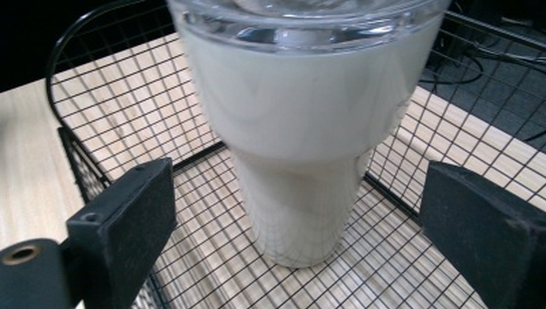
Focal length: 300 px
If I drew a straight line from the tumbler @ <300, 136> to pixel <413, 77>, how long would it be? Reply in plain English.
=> The distance from the tumbler @ <300, 136> to pixel <413, 77> is 4.6 centimeters.
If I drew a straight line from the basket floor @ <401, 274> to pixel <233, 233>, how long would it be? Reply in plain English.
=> The distance from the basket floor @ <401, 274> to pixel <233, 233> is 13.7 centimeters.
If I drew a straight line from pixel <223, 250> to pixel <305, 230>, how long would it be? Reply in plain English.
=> The distance from pixel <223, 250> to pixel <305, 230> is 9.9 centimeters.
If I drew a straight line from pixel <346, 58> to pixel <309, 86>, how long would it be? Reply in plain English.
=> The distance from pixel <346, 58> to pixel <309, 86> is 1.3 centimeters.
